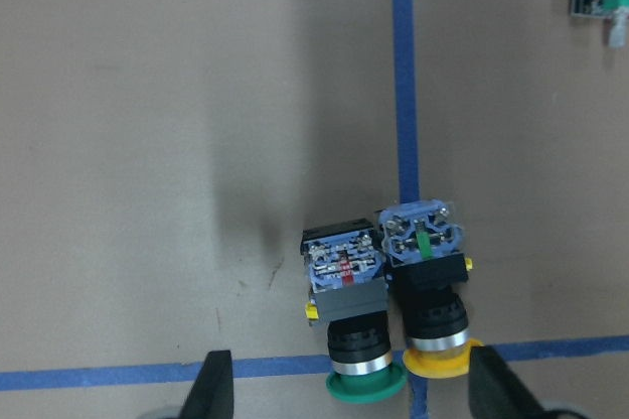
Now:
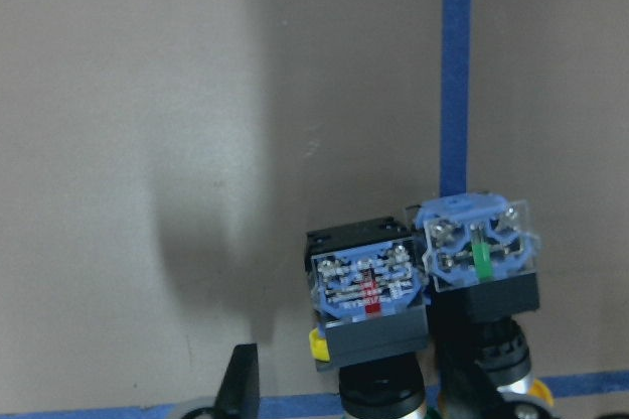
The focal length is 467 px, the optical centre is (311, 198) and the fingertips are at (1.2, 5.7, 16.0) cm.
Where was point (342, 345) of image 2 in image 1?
[326, 305]
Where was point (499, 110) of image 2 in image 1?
[439, 140]
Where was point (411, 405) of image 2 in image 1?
[379, 351]
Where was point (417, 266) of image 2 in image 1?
[377, 248]
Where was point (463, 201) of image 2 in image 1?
[414, 205]
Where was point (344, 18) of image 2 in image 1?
[326, 79]
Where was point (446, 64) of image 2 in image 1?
[399, 109]
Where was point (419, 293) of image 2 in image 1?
[380, 268]
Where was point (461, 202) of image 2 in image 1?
[412, 206]
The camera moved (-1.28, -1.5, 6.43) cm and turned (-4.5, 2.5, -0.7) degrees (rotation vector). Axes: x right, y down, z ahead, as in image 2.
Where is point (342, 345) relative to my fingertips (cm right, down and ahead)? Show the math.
Same point in image 1: (326, 305)
Lens distortion: small
With the camera's turn undone = (326, 305) rotated by (4.5, -2.5, 0.7) degrees = (304, 267)
Shift in y = 267 − 345 = -78 px
Pixels from centre = 267 − 198 = 69 px
Depth = (focal length × move down − pixels from centre × move ahead) ÷ shift = (467 × (-1.5) − 69 × 6.43) ÷ (-78) = (-700.5 − 443.67) ÷ (-78) = -1144.17 ÷ (-78) = 14.7 cm
Right of the camera = (x − centre x) × depth ÷ focal length = (342 − 311) × 14.7 ÷ 467 = 1.0 cm
Down from the camera = (y − centre y) × depth ÷ focal length = (345 − 198) × 14.7 ÷ 467 = 4.6 cm
From the fingertips = (right, down, depth) − fingertips = (1.0, 4.6, 14.7) − (1.2, 5.7, 16.0) = (-0.2, -1.1, -1.3) cm
If I closed now, would that point be between the fingertips? maybe
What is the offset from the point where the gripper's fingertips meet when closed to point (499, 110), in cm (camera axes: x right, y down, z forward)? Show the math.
Same point in image 1: (439, 140)
Lens distortion: small
With the camera's turn undone = (439, 140) rotated by (4.5, -2.5, 0.7) degrees = (420, 105)
Shift in x = 420 − 499 = -79 px
Pixels from centre = 420 − 311 = 109 px
Depth = (focal length × move right − pixels from centre × move ahead) ÷ shift = (467 × (-1.28) − 109 × 6.43) ÷ (-79) = (-597.76 − 700.87) ÷ (-79) = -1298.63 ÷ (-79) = 16.4 cm
Right of the camera = (x − centre x) × depth ÷ focal length = (499 − 311) × 16.4 ÷ 467 = 6.6 cm
Down from the camera = (y − centre y) × depth ÷ focal length = (110 − 198) × 16.4 ÷ 467 = -3.1 cm
From the fingertips = (right, down, depth) − fingertips = (6.6, -3.1, 16.4) − (1.2, 5.7, 16.0) = (5.4, -8.8, 0.4) cm
If I closed now, would that point be between the fingertips? no
